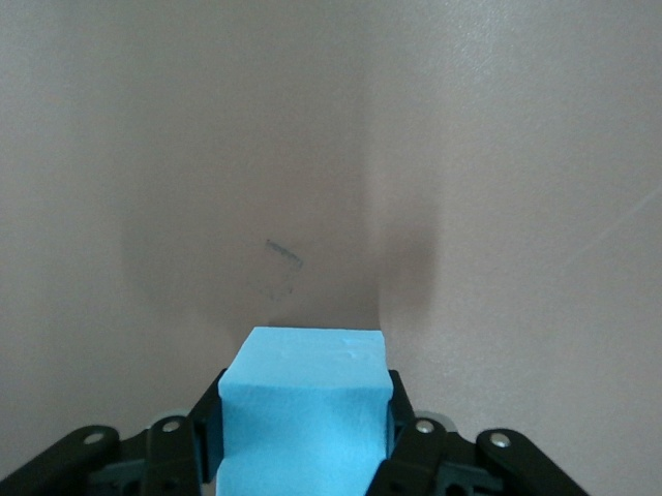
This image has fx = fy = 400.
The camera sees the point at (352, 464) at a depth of 130mm.
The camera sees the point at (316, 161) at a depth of 178mm.
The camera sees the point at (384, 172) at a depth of 176mm.
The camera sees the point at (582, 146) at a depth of 166mm.
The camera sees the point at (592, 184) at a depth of 167mm.
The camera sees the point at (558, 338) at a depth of 176mm.
